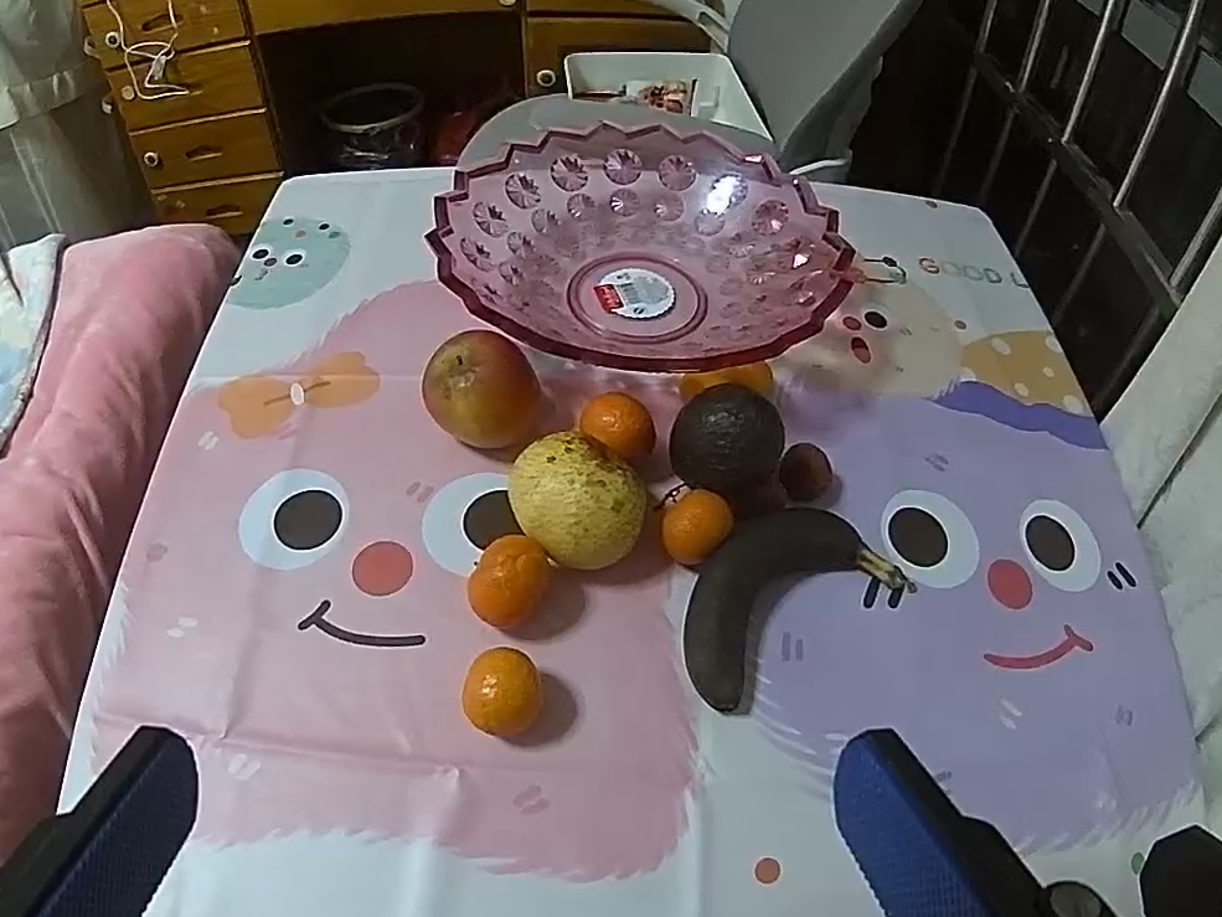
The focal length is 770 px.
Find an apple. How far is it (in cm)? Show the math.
Position in the image: (480, 387)
Endpoints: (432, 416), (531, 367)
Span in the image = √((531 − 432)² + (416 − 367)²) = 110 px
True span ≈ 6.2 cm
Distance = focal length × true span / span in the image = 770 × 6.2 / 110 = 43.4 cm
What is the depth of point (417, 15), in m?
1.11
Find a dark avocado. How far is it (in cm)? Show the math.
Position in the image: (728, 437)
Endpoints: (673, 423), (782, 454)
Span in the image = √((782 − 673)² + (454 − 423)²) = 113 px
True span ≈ 5.7 cm
Distance = focal length × true span / span in the image = 770 × 5.7 / 113 = 38.8 cm
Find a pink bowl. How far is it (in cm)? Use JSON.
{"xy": [651, 247], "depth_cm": 54.6}
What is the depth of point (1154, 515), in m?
0.39
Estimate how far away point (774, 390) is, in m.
0.47
